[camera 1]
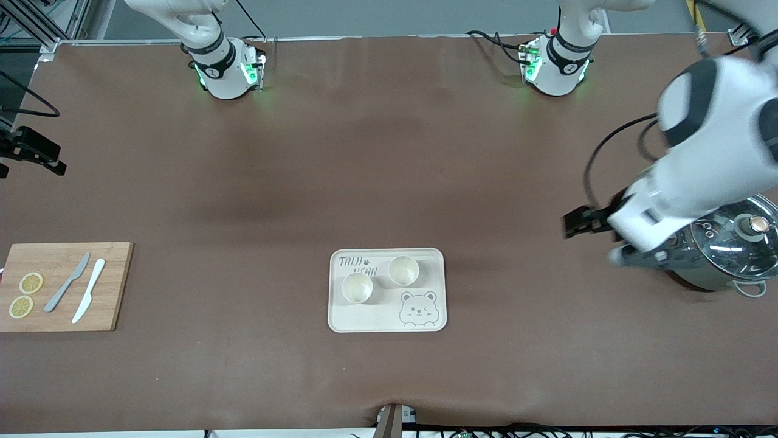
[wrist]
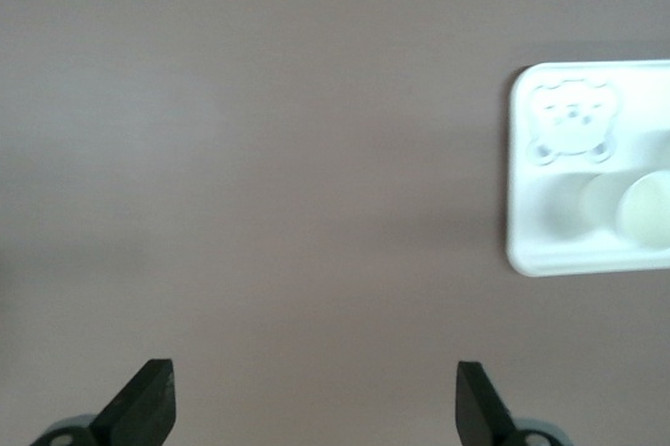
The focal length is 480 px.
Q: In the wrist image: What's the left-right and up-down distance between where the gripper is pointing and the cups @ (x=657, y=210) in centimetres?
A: 29.9 to the right / 3.3 up
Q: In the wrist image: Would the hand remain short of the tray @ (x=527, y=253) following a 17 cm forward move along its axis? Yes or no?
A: Yes
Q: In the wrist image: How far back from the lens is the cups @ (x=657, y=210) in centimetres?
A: 44.1
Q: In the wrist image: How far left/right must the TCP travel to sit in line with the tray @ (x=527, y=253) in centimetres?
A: 20.6 to the right
